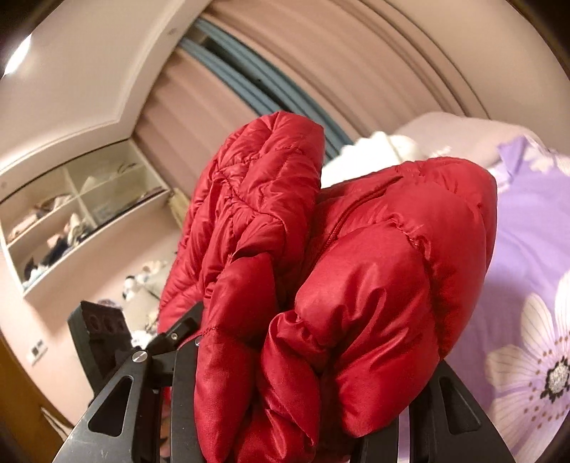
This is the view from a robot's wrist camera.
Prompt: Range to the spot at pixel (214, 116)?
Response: Approximately 1414 millimeters

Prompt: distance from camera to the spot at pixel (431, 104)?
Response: Approximately 852 millimeters

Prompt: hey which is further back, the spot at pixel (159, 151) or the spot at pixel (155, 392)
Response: The spot at pixel (159, 151)

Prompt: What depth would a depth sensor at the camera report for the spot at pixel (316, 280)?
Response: Approximately 66 millimeters

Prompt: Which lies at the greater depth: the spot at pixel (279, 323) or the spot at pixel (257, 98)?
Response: The spot at pixel (257, 98)

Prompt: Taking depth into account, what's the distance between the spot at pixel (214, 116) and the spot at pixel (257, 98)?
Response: Approximately 401 millimeters

